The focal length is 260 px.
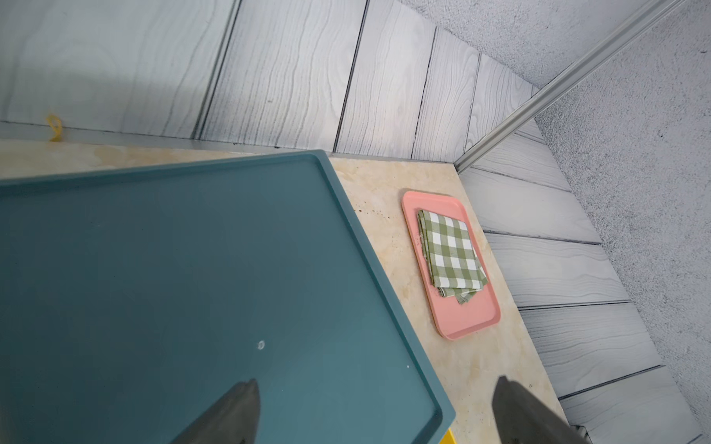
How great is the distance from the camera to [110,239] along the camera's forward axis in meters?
0.12

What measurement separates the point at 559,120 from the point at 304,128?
0.59 meters

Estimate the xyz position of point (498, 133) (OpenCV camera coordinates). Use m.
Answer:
(0.375, -0.215, 0.683)

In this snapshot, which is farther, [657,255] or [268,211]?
[657,255]

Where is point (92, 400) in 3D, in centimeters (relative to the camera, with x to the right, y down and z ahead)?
(-9.7, 6.2, 9.8)

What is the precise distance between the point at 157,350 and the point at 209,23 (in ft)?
1.03

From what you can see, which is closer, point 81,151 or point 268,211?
point 268,211

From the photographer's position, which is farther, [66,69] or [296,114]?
[296,114]

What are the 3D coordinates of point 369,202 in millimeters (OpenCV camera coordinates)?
(30, -34, 525)

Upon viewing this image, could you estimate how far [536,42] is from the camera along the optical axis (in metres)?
0.48

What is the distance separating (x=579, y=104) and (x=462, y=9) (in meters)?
0.39

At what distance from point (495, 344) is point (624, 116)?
517 millimetres

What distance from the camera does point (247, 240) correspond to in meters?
0.15

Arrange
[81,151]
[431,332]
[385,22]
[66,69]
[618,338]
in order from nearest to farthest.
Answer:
[66,69], [81,151], [385,22], [431,332], [618,338]

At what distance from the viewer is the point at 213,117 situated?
38.4 centimetres

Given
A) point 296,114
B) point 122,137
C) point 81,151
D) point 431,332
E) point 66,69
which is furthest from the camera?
point 431,332

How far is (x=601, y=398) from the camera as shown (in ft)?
1.85

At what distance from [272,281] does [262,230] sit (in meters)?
0.03

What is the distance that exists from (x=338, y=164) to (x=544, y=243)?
1.793ft

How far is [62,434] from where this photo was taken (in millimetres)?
92

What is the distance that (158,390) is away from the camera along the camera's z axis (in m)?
0.11

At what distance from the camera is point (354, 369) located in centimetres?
15.2

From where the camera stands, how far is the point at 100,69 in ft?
0.96
